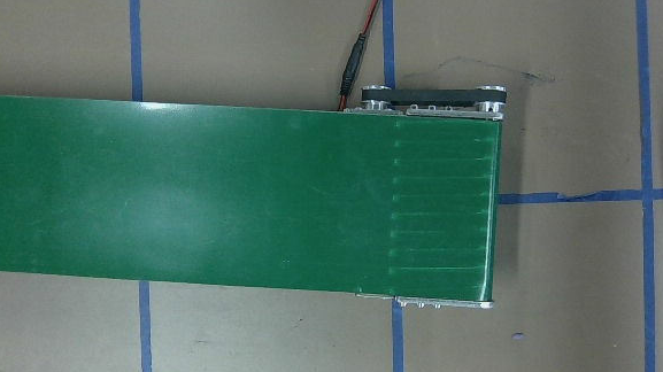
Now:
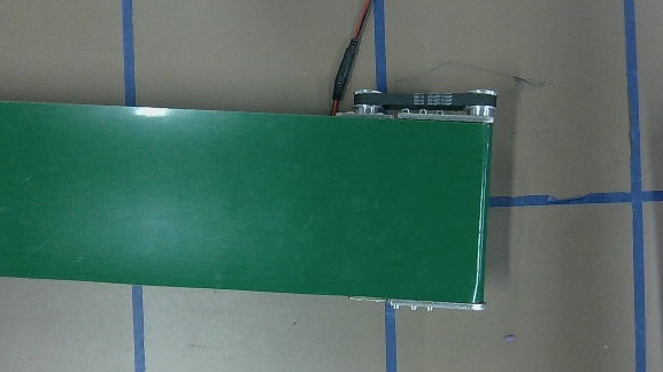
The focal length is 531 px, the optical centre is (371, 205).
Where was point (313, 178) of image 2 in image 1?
[320, 174]
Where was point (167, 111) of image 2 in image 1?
[173, 106]
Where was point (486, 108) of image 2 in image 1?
[496, 104]
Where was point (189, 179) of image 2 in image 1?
[196, 175]
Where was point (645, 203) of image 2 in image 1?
[656, 201]
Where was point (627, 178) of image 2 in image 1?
[638, 176]
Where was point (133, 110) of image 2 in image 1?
[140, 105]
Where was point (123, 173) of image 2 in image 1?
[130, 169]
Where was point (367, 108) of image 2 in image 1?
[375, 104]
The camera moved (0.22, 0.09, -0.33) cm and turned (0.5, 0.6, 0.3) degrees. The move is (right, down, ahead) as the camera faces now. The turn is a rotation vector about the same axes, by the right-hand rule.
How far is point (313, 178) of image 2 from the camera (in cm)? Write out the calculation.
Same point in image 1: (320, 174)
Lens distortion: small
With the camera's turn undone = (320, 174) rotated by (-0.5, -0.6, -0.3) degrees = (314, 179)
Shift in x = 314 - 313 = 1 px, too small to triangulate
Depth: about 44.4 cm
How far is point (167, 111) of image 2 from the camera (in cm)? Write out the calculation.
Same point in image 1: (173, 106)
Lens distortion: small
With the camera's turn undone = (173, 106) rotated by (-0.5, -0.6, -0.3) degrees = (166, 111)
Shift in x = 166 - 167 = -1 px, too small to triangulate
Depth: about 44.6 cm
